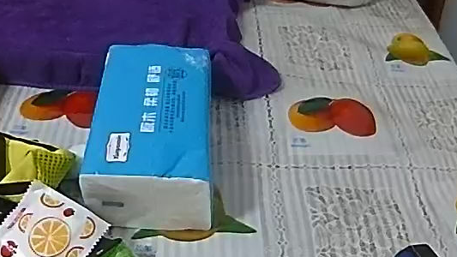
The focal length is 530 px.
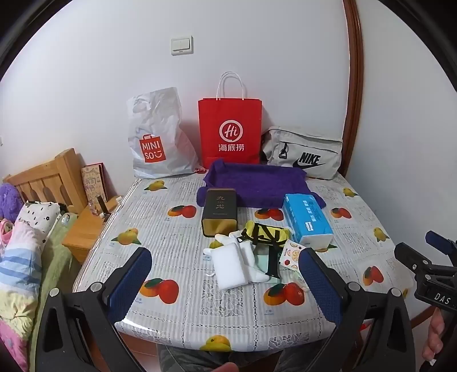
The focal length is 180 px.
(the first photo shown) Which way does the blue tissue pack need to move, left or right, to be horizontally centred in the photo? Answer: right
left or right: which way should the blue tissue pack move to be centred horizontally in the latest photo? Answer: left
